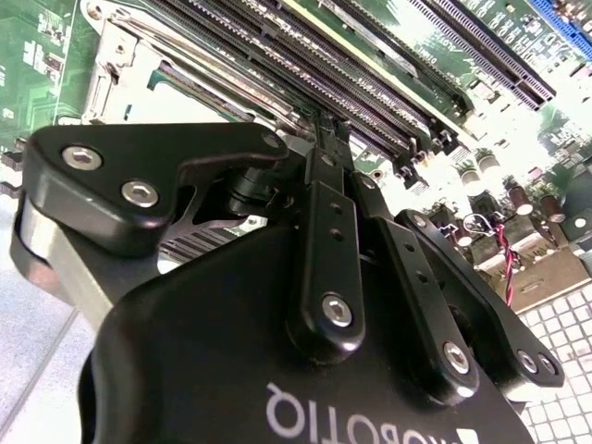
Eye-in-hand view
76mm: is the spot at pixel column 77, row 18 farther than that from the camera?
yep
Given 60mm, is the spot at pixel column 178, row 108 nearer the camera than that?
nope
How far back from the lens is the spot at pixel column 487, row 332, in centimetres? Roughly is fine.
I'd estimate 10cm.
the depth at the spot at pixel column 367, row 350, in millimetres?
I'd estimate 76mm.
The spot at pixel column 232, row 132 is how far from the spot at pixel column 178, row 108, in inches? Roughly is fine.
Straight line: 2in.
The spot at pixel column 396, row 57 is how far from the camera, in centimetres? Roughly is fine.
About 13cm from the camera.
